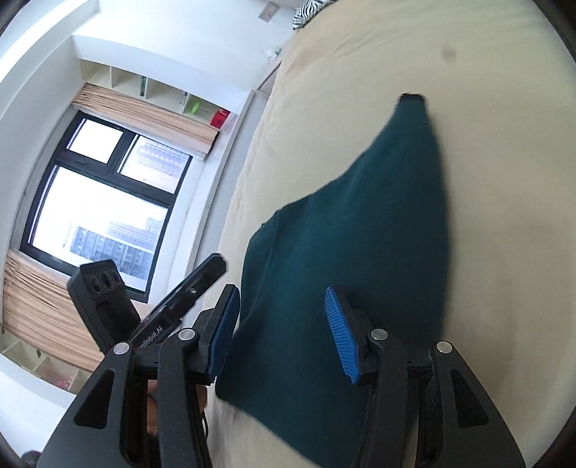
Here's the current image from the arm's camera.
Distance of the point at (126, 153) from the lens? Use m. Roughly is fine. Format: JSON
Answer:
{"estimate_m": 2.04}
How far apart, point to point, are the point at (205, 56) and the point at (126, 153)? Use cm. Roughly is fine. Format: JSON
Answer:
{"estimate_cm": 145}
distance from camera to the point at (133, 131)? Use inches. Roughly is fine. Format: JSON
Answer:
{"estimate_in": 78}
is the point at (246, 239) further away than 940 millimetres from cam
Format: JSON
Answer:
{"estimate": false}
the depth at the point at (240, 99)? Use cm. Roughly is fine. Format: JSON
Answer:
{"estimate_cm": 170}
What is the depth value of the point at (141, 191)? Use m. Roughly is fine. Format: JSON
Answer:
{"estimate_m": 2.18}
